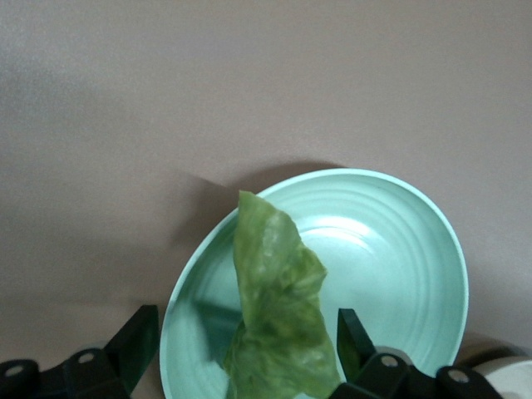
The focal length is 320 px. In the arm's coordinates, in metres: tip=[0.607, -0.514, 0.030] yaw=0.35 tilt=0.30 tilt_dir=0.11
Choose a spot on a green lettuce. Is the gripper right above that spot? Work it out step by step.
Green lettuce: pixel (279, 357)
Spot straight below the gripper: (248, 324)
Offset right in the picture ≈ 0.010 m
Offset up in the picture ≈ -0.008 m
Picture right, in the arm's axes = (cos(yaw), sin(yaw)) = (cos(0.35), sin(0.35)) = (0.939, 0.343)
Picture up, in the arm's axes = (-sin(yaw), cos(yaw)) = (-0.343, 0.939)
Move = offset right × picture right + offset up × picture up = 0.010 × (0.939, 0.343) + (-0.008) × (-0.343, 0.939) = (0.012, -0.004) m
Target = tip + move = (0.607, -0.514) + (0.012, -0.004) = (0.619, -0.518) m
Distance to move = √(0.012² + (-0.004)²) = 0.013 m
Lined up (within 0.02 m)? 0.013 < 0.02, so yes
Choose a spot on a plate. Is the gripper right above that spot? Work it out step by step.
Plate: pixel (386, 245)
Spot straight below the gripper: (248, 324)
Offset right in the picture ≈ 0.101 m
Offset up in the picture ≈ 0.024 m
Picture right, in the arm's axes = (cos(yaw), sin(yaw)) = (cos(0.35), sin(0.35)) = (0.939, 0.343)
Picture up, in the arm's axes = (-sin(yaw), cos(yaw)) = (-0.343, 0.939)
Move = offset right × picture right + offset up × picture up = 0.101 × (0.939, 0.343) + 0.024 × (-0.343, 0.939) = (0.087, 0.057) m
Target = tip + move = (0.607, -0.514) + (0.087, 0.057) = (0.694, -0.457) m
Distance to move = √(0.087² + 0.057²) = 0.104 m
Lined up (within 0.02 m)? 0.104 ≥ 0.02, so no
